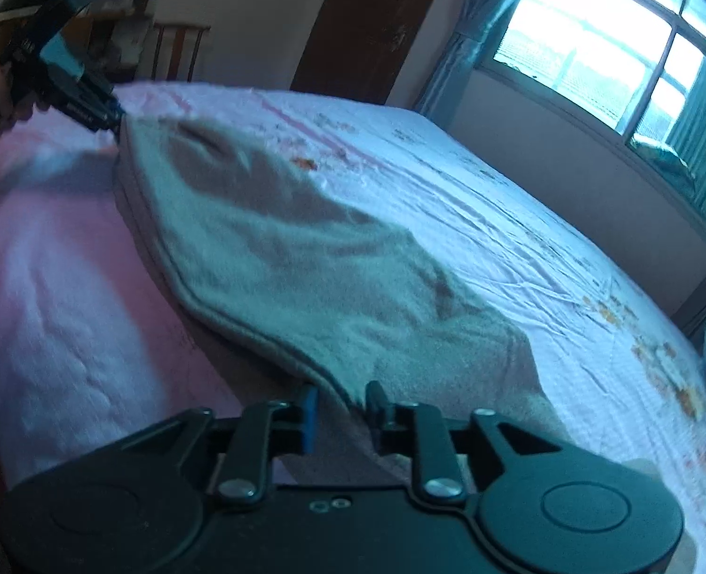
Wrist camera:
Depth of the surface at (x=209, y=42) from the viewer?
About 1.690 metres from the camera.
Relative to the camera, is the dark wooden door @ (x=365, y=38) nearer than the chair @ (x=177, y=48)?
No.
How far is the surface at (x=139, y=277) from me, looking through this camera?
Somewhere near 0.200 metres.
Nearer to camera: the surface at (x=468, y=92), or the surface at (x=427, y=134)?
It looks like the surface at (x=427, y=134) is nearer.
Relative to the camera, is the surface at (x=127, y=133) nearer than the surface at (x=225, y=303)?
No.
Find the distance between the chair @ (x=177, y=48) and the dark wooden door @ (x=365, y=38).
About 1.144 metres.
